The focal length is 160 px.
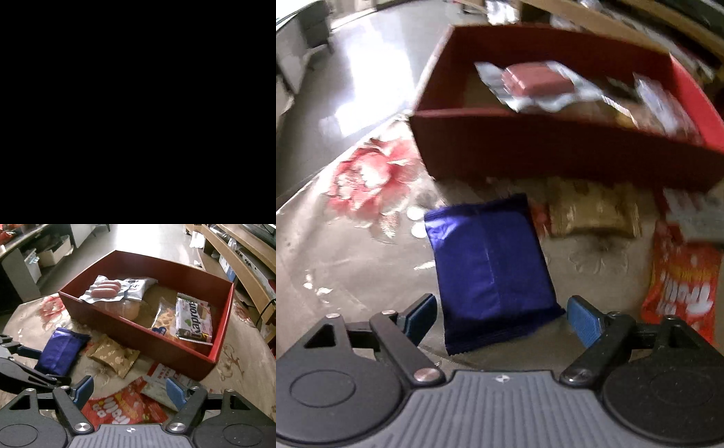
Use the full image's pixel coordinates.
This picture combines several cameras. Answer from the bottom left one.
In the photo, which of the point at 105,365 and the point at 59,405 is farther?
the point at 105,365

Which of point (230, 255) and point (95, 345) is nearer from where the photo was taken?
point (95, 345)

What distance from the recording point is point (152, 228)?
4.826 ft

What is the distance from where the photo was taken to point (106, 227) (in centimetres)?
156.0

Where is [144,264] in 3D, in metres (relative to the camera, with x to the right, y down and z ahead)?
(0.014, -0.158, 0.329)

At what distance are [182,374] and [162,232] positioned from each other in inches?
63.29

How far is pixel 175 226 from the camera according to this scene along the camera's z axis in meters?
1.540

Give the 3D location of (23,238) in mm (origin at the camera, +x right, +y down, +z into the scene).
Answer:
(-462, -412, 441)

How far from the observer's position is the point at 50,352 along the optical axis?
0.786 feet

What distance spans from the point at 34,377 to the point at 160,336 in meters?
0.155

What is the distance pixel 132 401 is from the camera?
19.6 cm

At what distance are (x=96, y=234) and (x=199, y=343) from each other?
1.653 meters

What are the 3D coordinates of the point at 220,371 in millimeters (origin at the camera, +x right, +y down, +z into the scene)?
(134, 57, 229)

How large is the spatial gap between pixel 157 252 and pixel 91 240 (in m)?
0.683

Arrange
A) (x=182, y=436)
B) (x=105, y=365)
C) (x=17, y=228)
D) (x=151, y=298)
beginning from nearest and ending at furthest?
(x=182, y=436) → (x=105, y=365) → (x=151, y=298) → (x=17, y=228)

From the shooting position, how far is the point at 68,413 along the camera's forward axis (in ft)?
0.205

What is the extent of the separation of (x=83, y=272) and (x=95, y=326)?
0.116m

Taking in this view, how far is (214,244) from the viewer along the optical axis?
567 millimetres

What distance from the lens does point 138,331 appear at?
20.8 cm

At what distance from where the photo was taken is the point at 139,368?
24.1 cm

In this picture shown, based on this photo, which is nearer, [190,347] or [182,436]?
[182,436]

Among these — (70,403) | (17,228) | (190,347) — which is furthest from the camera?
(17,228)

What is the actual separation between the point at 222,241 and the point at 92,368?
25.14 inches
